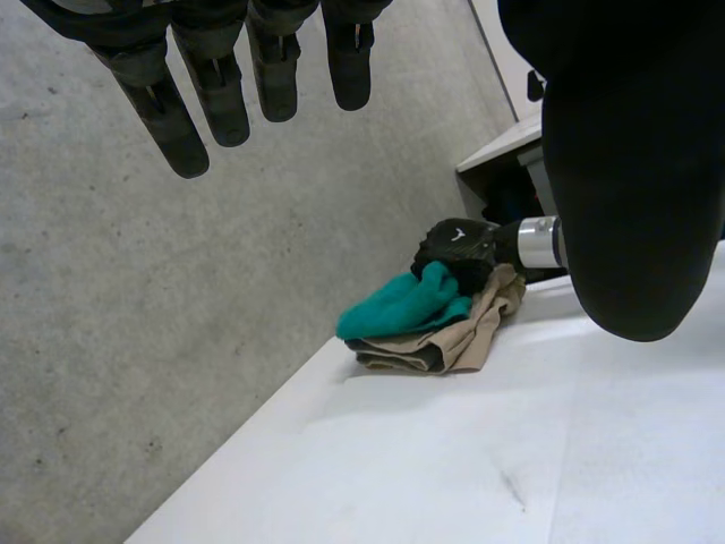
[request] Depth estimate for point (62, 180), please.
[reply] 24.9 inches
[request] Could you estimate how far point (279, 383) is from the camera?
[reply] 33.0 inches
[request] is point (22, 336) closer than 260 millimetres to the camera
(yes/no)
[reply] No
